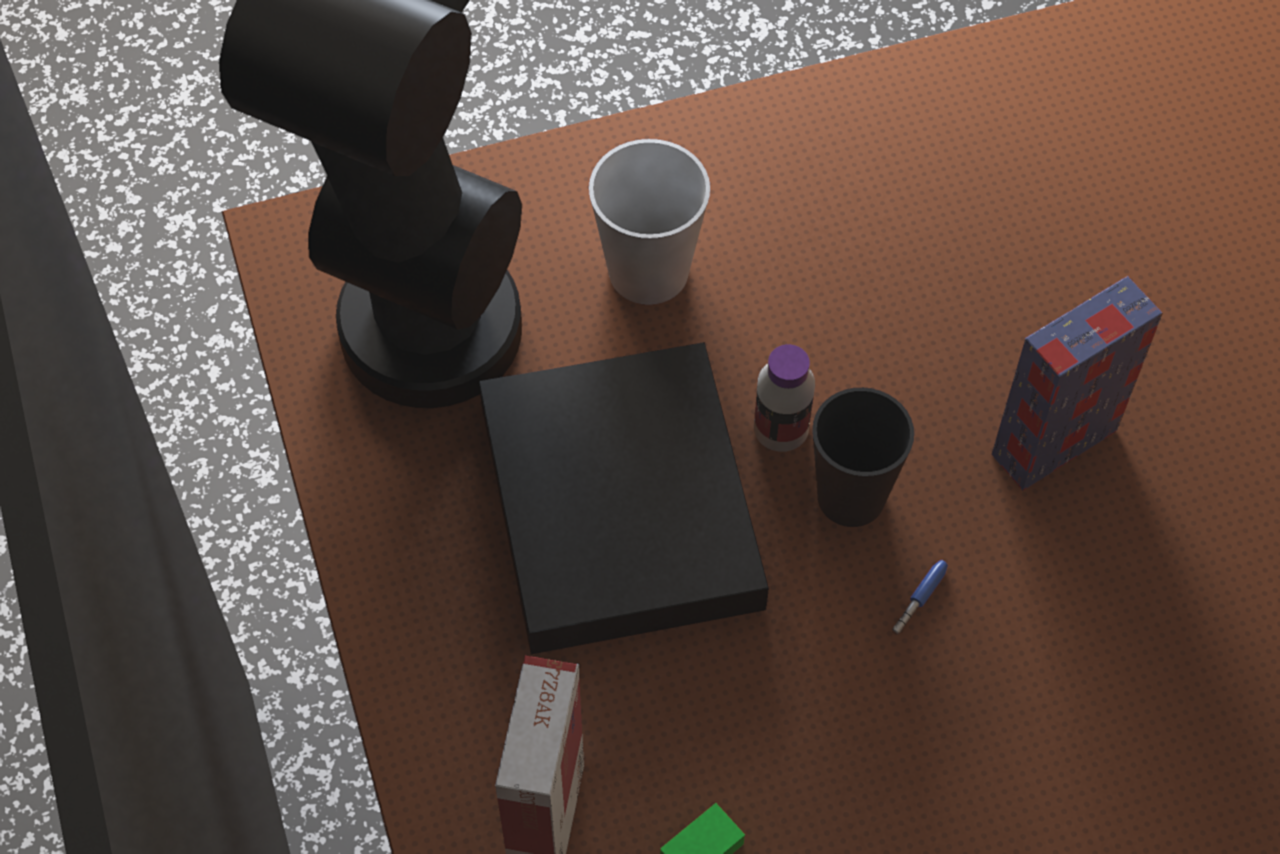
Question: What is the distance between the camera and the plug at (x=921, y=594)? Round it. Tell me briefly.
Answer: The plug at (x=921, y=594) sits 1.6 m from the camera.

Question: Okay, how far behind the box at (x=541, y=759) does the cup at (x=859, y=445) sit? Round it. Use a full sentence.
Answer: Relative to the camera, the cup at (x=859, y=445) is deeper than the box at (x=541, y=759) by 0.3 m.

Question: Estimate, in the real 3D scene, the distance from the box at (x=541, y=759) to the cup at (x=859, y=445). Round it. Use a full sentence.
Answer: The distance of the box at (x=541, y=759) from the cup at (x=859, y=445) is about 0.4 m.

